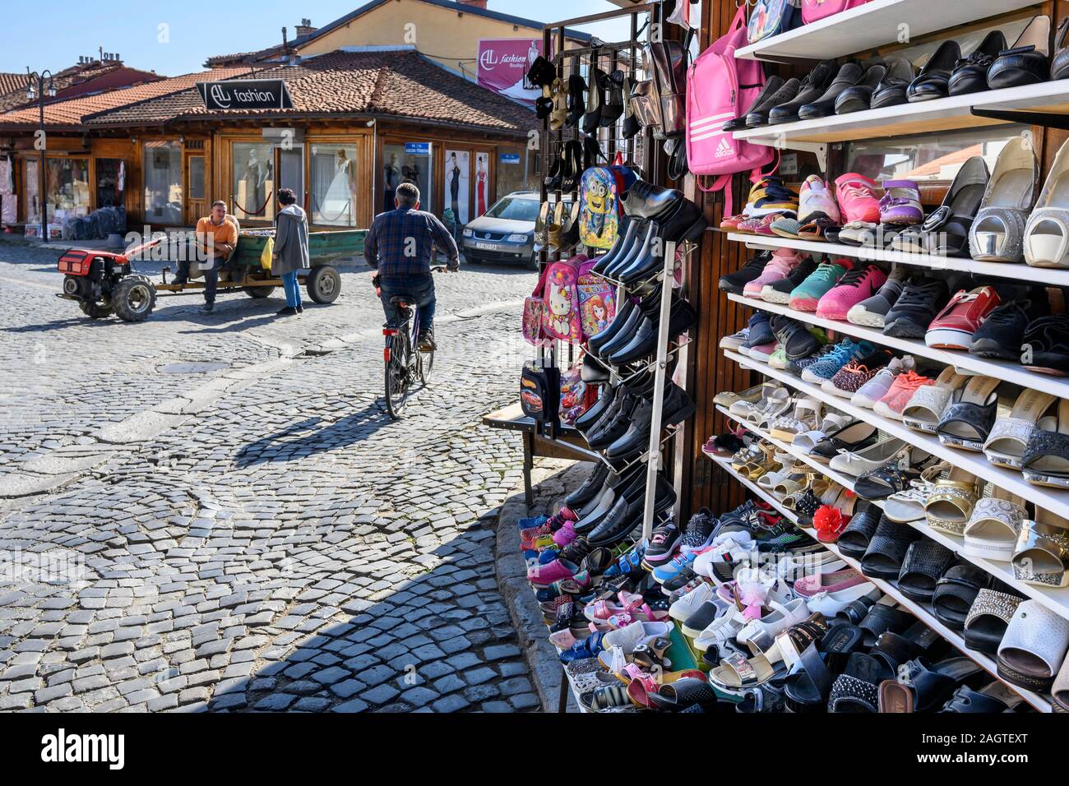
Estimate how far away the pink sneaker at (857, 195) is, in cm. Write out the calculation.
Opposite edges: (856, 173), (856, 222)
Real span across the line of sight ≈ 17.0 cm
Span in pixels = 222 − 173 = 49 px
Focal length ≈ 970 px
Distance = focal length × real span ÷ span in pixels = 970 × 17.0 ÷ 49 = 336.5 cm
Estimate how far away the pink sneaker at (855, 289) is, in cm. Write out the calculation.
Opposite edges: (822, 318), (877, 266)
Real span across the line of sight ≈ 26.6 cm
Span in pixels = √((877 − 822)² + (318 − 266)²) = 76 px
Distance = focal length × real span ÷ span in pixels = 970 × 26.6 ÷ 76 = 339.5 cm
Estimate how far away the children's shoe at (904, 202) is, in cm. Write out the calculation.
Opposite edges: (902, 179), (902, 225)
Real span across the line of sight ≈ 14.6 cm
Span in pixels = 225 − 179 = 46 px
Distance = focal length × real span ÷ span in pixels = 970 × 14.6 ÷ 46 = 307.9 cm
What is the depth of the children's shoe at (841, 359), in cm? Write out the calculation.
Opposite edges: (802, 379), (866, 342)
Real span across the line of sight ≈ 27.1 cm
Span in pixels = √((866 − 802)² + (379 − 342)²) = 74 px
Distance = focal length × real span ÷ span in pixels = 970 × 27.1 ÷ 74 = 355.2 cm
